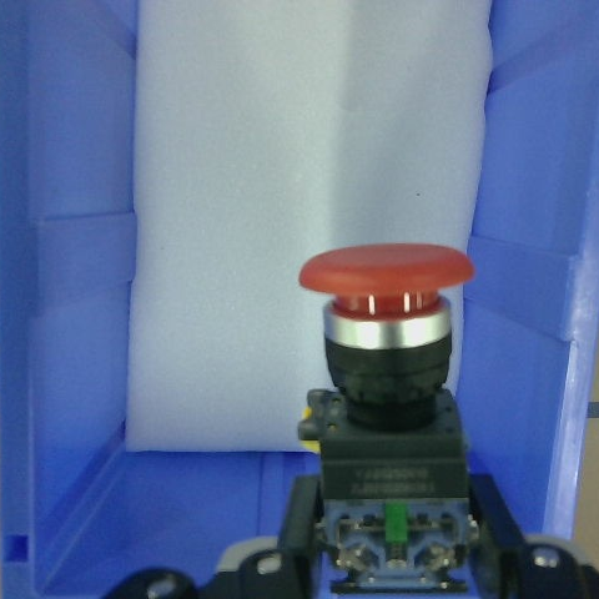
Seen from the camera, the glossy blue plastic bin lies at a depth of 24.8cm.
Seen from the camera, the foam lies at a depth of 27.8cm.
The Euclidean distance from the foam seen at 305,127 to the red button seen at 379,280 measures 17.0cm.
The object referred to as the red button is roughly 4.1cm long.
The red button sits 13.0cm from the camera.
